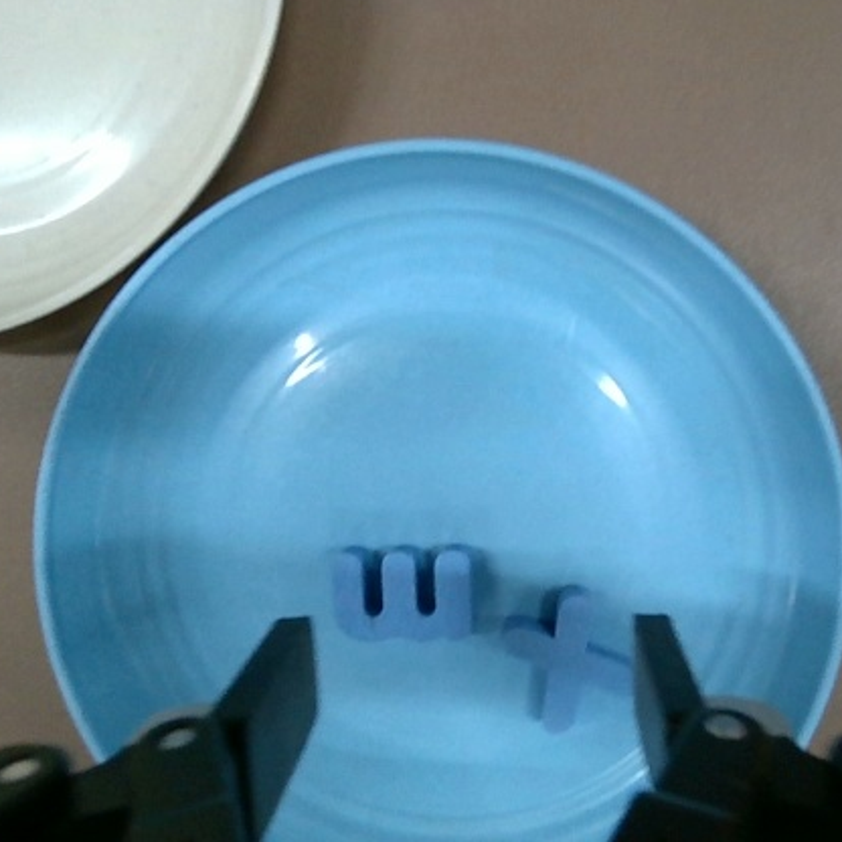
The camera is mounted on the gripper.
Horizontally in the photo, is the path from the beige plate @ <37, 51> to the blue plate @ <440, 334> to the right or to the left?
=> Right.
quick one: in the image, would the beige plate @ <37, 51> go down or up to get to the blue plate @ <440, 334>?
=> Down.
